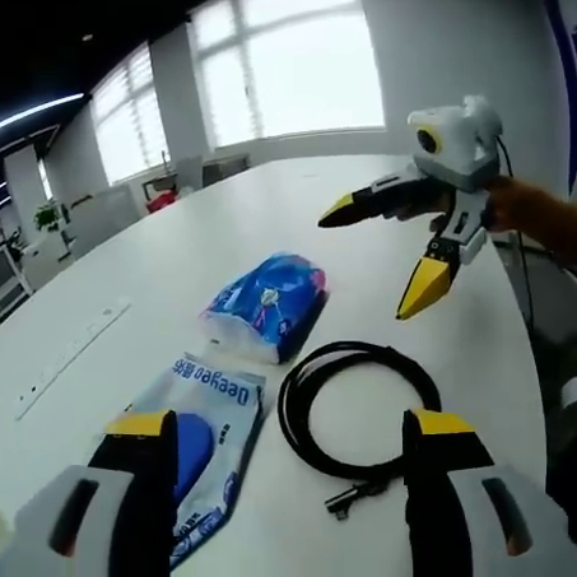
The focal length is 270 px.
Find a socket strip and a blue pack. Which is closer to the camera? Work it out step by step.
Socket strip: at (113, 312), depth ≈ 38.6 cm
Blue pack: at (255, 316), depth ≈ 26.1 cm
Compare the depths: 26.1 < 38.6
Answer: blue pack
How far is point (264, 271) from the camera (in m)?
0.299
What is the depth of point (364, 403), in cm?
20.5
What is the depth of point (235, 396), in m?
0.208
